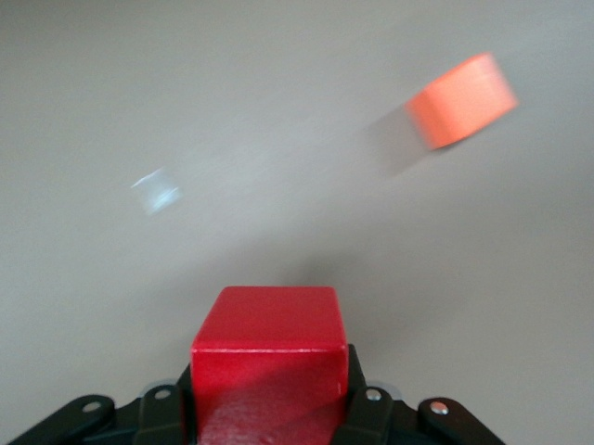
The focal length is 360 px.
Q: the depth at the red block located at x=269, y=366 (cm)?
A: 11.4 centimetres.
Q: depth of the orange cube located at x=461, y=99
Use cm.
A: 28.1 centimetres.
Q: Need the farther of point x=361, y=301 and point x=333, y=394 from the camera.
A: Point x=361, y=301.
